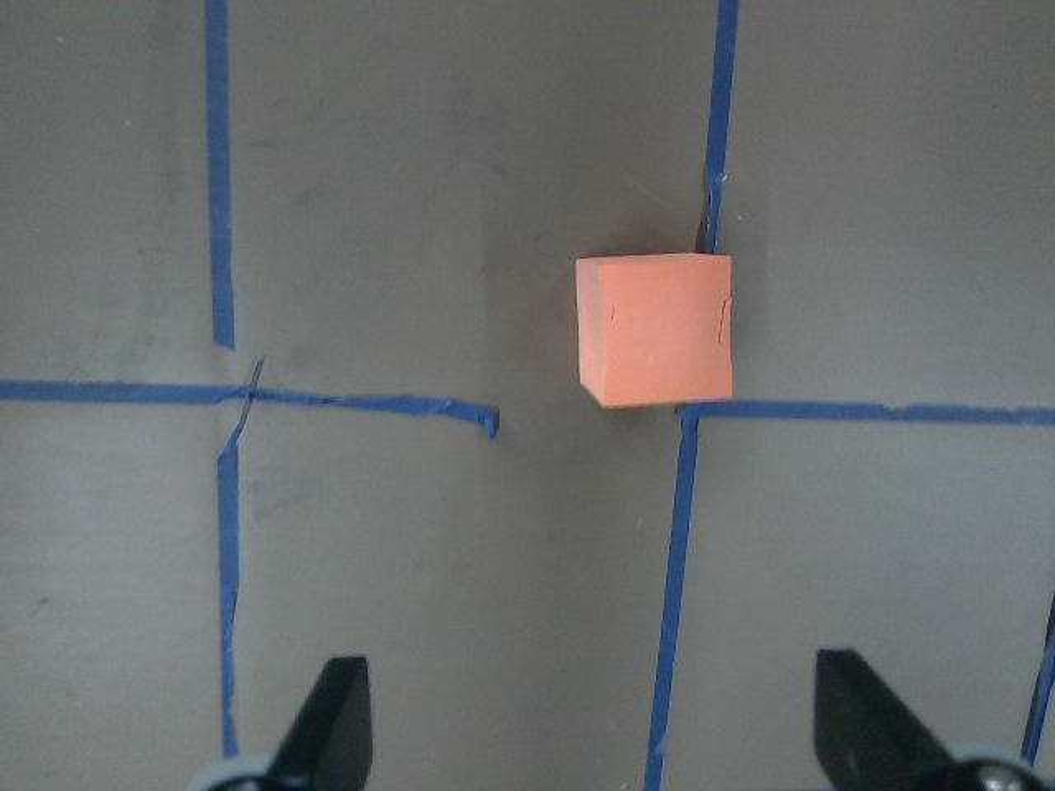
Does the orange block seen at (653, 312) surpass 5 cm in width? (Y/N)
Y

